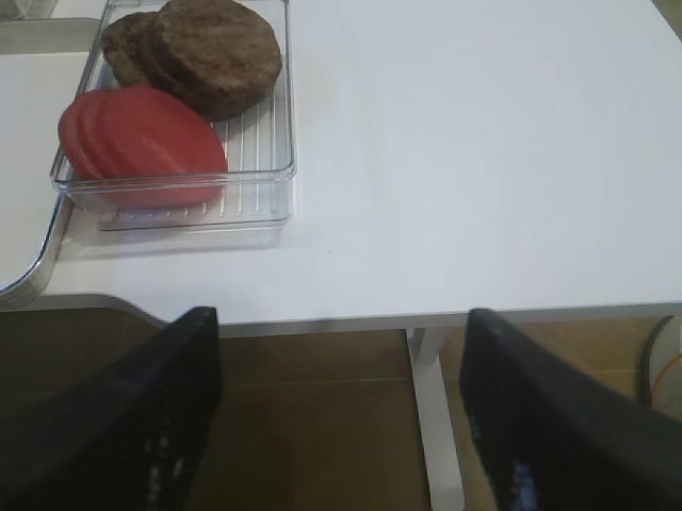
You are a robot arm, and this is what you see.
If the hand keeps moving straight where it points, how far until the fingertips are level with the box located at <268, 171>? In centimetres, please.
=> 20.1 centimetres.
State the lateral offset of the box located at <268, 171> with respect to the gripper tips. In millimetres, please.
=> 44 millimetres to the left.
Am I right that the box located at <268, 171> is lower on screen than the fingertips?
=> No.
